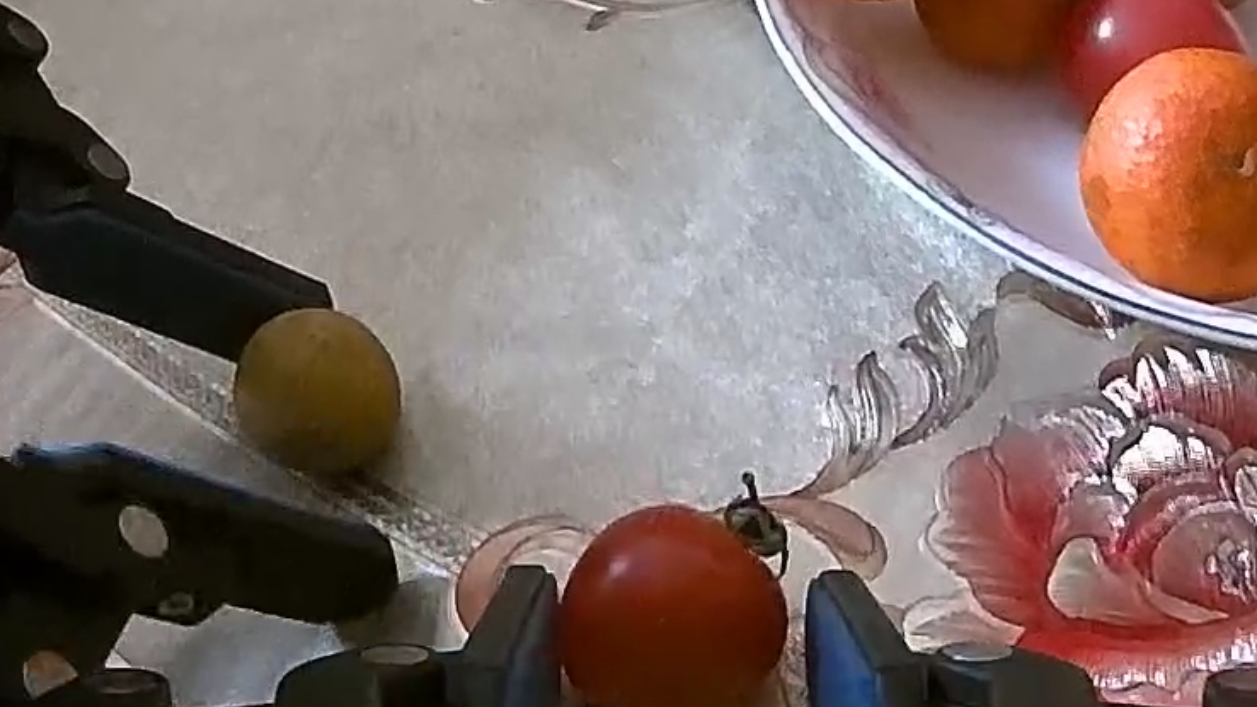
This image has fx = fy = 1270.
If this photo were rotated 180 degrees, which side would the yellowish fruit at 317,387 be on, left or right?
right
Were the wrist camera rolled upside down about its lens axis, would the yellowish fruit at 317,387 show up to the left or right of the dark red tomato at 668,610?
right
